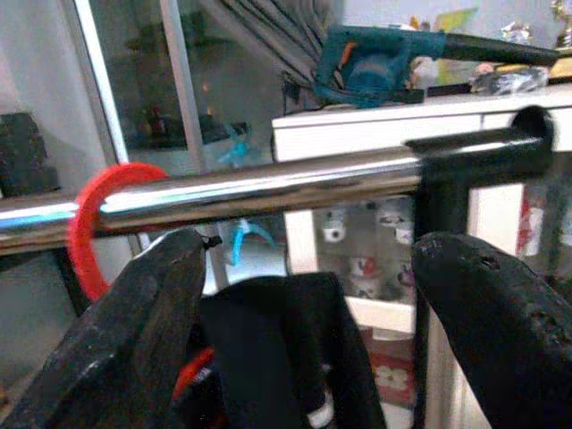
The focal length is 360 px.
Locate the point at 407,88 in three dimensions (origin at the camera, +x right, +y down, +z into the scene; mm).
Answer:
(223, -224, 660)

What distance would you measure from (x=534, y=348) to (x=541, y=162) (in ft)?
0.368

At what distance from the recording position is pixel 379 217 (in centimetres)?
82.1

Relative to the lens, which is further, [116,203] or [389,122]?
[389,122]

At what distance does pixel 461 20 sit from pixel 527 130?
0.861 m

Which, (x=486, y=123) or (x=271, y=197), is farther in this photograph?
(x=486, y=123)

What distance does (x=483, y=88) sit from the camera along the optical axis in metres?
0.640

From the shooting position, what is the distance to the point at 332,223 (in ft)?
2.561

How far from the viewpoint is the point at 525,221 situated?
23.12 inches

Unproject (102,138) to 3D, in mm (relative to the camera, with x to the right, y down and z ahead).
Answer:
(-713, -279, 1391)

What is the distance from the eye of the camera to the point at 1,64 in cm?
113.9

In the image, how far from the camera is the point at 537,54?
27.57 inches

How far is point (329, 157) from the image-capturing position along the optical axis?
0.477 ft

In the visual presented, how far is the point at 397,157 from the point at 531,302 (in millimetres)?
85

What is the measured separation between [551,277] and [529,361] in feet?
2.198

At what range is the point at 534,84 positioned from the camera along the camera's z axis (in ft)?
1.923
